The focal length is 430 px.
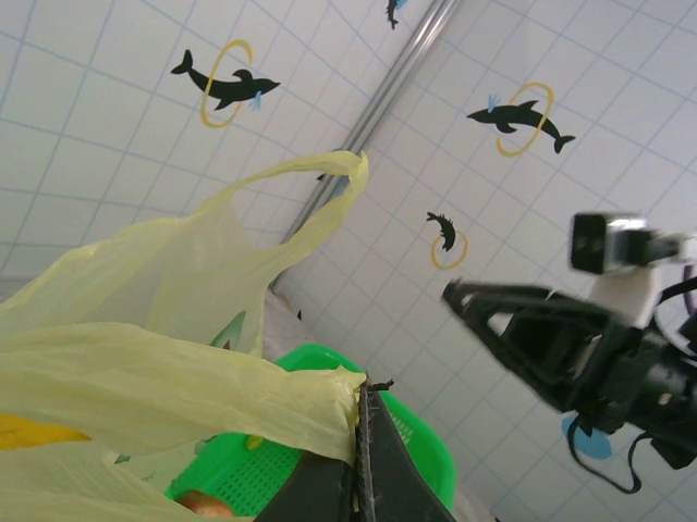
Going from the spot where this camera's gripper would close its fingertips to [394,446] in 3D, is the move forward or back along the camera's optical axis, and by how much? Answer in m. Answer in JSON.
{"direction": "back", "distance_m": 0.029}

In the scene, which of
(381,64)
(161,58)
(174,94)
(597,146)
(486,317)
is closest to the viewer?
(486,317)

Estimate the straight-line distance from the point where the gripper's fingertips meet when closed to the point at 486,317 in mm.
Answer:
176

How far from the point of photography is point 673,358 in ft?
0.890

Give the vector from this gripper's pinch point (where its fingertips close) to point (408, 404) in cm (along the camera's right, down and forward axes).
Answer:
(12.1, 24.7, 75.0)

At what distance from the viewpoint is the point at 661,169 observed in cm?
66.5

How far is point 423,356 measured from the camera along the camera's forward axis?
2.740ft

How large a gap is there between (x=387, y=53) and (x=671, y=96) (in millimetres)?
476

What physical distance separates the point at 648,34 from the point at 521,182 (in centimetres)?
29.1

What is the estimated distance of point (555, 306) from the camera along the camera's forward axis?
24.6 centimetres

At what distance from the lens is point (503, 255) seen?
30.41 inches

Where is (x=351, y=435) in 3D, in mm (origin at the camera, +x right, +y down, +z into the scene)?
(1, 29, 72)

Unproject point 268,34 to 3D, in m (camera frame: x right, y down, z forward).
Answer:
(-0.112, -0.324, 0.600)

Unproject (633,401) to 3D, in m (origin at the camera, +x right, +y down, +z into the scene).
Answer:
(0.177, 0.086, 0.262)

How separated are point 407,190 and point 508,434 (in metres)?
0.492

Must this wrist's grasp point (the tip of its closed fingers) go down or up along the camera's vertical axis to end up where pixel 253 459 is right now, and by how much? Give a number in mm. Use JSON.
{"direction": "down", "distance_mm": 200}

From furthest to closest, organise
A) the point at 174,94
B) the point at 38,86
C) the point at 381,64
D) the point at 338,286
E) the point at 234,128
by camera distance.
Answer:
the point at 338,286, the point at 381,64, the point at 234,128, the point at 174,94, the point at 38,86

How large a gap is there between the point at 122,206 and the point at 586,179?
0.733 metres

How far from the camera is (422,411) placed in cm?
83.2

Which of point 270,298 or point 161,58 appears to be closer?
point 161,58

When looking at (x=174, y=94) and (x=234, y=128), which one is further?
(x=234, y=128)

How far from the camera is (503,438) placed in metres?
0.763

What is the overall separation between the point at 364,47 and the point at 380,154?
211 millimetres

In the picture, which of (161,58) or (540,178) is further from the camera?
(540,178)

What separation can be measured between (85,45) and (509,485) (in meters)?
0.901

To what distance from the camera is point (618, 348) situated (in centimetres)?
24.1

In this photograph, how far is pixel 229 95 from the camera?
2.028ft
